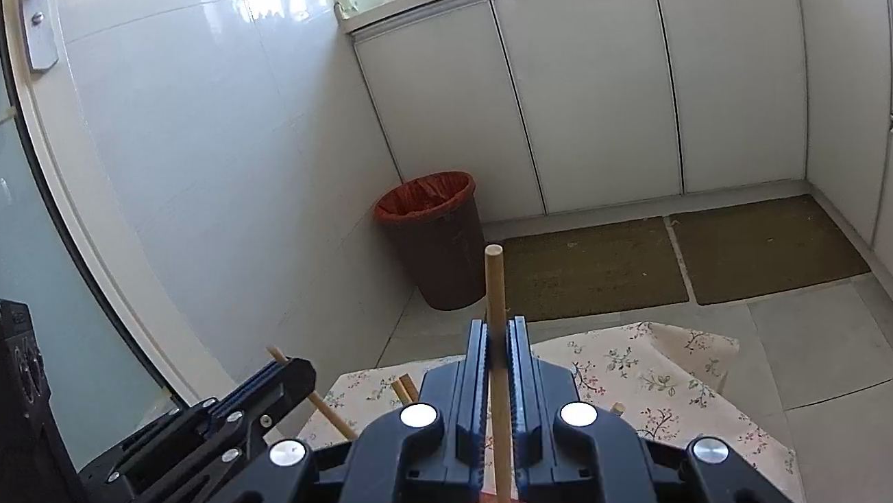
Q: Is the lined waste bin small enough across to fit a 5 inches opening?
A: No
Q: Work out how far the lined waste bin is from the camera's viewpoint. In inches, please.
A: 37.3 inches
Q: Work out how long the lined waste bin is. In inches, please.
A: 14.3 inches
